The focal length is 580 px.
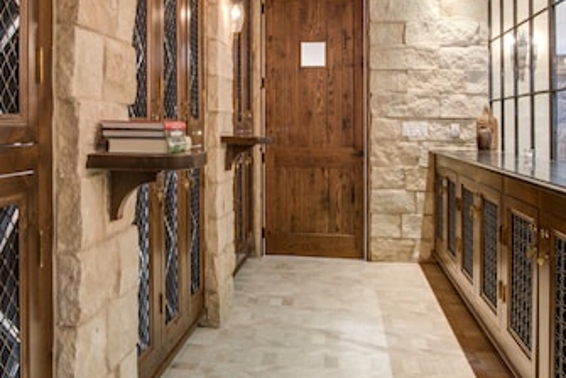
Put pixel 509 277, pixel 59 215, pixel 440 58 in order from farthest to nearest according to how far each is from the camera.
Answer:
1. pixel 440 58
2. pixel 509 277
3. pixel 59 215

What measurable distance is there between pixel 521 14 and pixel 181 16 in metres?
2.57

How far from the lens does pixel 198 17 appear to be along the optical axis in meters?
3.28

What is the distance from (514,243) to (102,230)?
1.90m

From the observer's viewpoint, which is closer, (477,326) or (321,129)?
(477,326)

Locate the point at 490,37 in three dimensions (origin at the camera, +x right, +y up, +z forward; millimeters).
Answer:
(1777, 1303, 4856)

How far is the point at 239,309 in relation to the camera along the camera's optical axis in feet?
12.5

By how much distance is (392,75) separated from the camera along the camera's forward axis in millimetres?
4946

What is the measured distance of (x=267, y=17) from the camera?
509 centimetres

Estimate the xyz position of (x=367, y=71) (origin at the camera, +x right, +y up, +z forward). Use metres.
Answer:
(0.74, 1.04, 4.98)

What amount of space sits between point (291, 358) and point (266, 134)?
103 inches

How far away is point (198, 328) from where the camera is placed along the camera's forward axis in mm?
3454

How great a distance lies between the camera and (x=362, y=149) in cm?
511

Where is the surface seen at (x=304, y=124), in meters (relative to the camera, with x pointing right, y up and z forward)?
(0.19, 0.60, 5.17)

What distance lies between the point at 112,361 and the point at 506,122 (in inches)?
146

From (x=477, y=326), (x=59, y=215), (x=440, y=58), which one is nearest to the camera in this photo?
(x=59, y=215)

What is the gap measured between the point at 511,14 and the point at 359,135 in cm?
159

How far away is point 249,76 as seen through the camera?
492cm

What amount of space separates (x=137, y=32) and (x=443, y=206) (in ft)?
10.0

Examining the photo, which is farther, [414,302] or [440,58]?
[440,58]

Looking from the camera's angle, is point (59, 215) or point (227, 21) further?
point (227, 21)

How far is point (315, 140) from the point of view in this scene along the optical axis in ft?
17.0

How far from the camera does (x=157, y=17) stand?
2.52 meters
